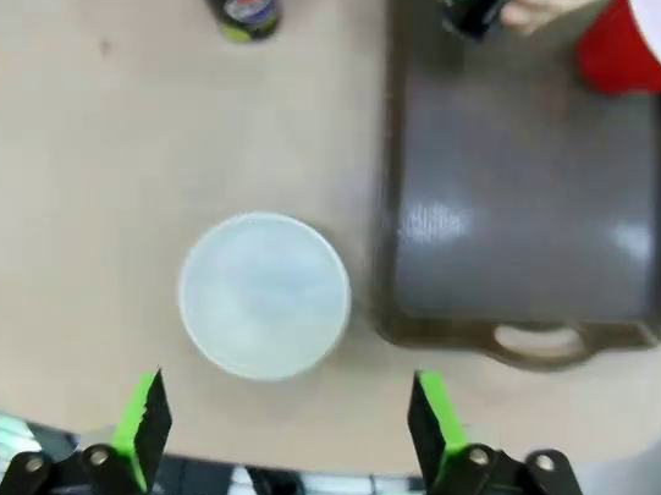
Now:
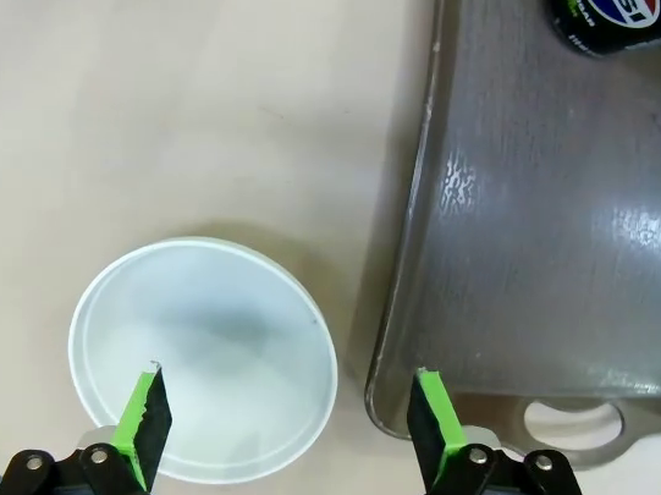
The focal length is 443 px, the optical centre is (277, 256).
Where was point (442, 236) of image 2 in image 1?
[407, 211]
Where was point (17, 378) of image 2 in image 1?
[126, 351]
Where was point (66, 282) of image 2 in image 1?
[167, 272]
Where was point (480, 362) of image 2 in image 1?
[452, 296]
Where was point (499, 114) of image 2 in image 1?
[431, 130]
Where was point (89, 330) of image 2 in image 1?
[192, 287]
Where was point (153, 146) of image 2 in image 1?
[222, 177]
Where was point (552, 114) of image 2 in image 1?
[469, 123]
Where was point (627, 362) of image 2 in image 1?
[574, 290]
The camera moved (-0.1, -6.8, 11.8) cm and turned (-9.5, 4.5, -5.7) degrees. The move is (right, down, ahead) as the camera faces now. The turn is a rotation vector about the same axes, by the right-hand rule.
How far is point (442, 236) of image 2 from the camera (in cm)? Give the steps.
Same point in image 1: (407, 211)
Lens distortion: too large to triangulate
Depth ≈ 19.8 cm
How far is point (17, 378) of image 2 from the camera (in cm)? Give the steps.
Same point in image 1: (126, 351)
Lens distortion: too large to triangulate
Depth ≈ 23.4 cm
